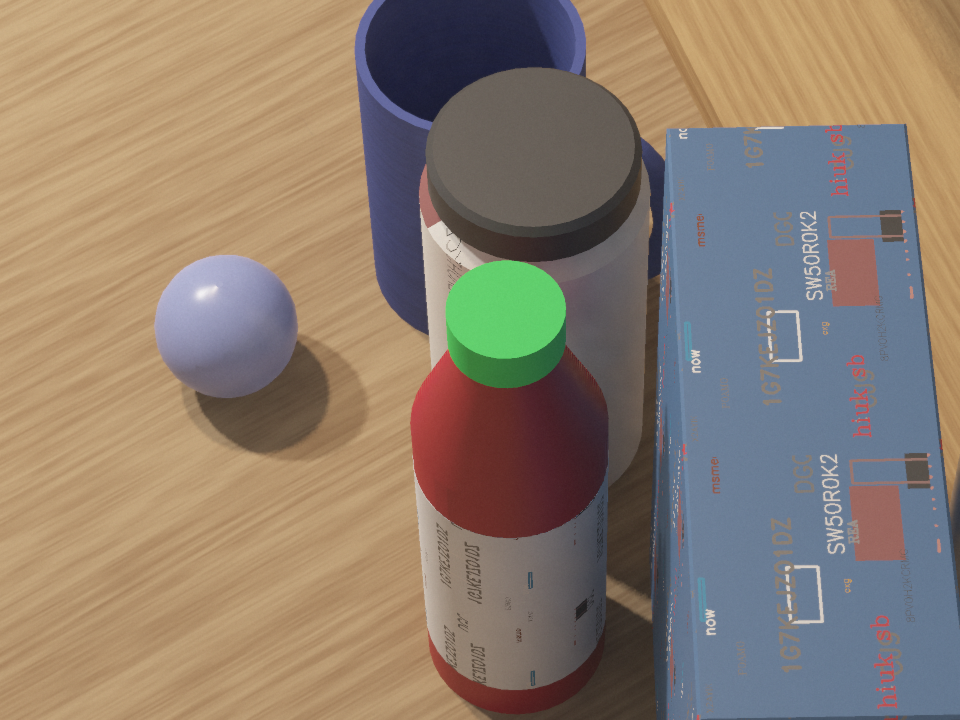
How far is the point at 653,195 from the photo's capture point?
0.866m

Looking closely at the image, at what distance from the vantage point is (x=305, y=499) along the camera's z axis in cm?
89.9

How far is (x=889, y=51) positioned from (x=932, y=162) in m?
0.048

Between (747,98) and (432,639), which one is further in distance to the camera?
(747,98)

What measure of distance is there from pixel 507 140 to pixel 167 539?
0.181 metres

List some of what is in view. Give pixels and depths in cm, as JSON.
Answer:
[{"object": "bottle", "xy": [512, 496], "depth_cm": 75.8}]

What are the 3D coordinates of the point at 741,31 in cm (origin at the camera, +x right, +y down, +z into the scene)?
(8.7, -10.9, 98.0)

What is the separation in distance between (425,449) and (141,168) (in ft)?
0.804

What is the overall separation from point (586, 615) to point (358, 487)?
105 mm

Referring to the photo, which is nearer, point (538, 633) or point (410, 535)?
point (538, 633)

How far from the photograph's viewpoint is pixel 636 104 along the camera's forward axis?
983 mm

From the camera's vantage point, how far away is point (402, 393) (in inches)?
36.21

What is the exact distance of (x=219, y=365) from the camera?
0.891 metres

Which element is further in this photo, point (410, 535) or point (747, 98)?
point (747, 98)

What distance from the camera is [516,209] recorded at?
0.782 metres

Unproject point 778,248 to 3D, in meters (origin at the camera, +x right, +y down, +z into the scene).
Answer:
(0.070, -0.026, 0.694)

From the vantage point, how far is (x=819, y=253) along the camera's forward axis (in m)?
0.692

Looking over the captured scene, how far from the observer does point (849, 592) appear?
641mm
